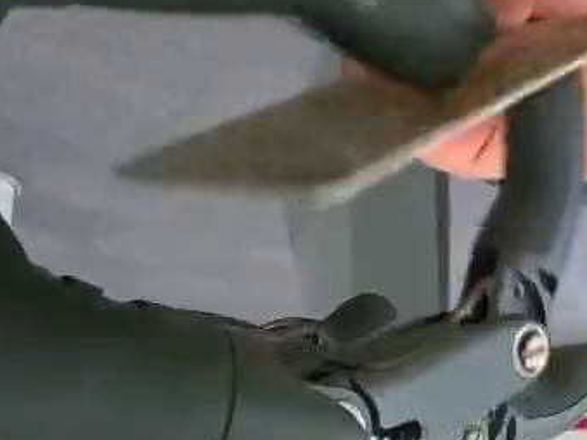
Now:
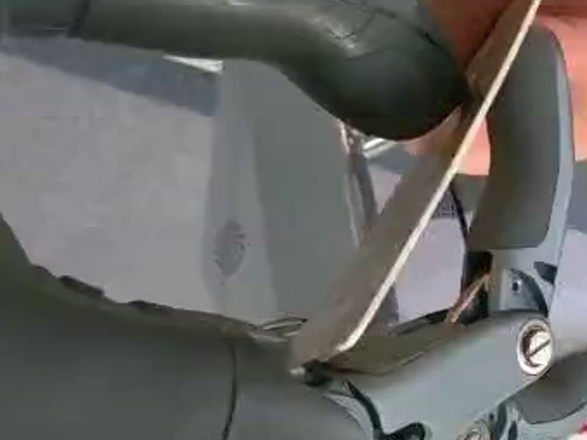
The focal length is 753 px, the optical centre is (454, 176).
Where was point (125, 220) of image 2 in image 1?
[194, 118]
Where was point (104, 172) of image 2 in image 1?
[188, 67]
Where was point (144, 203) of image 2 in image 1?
[217, 106]
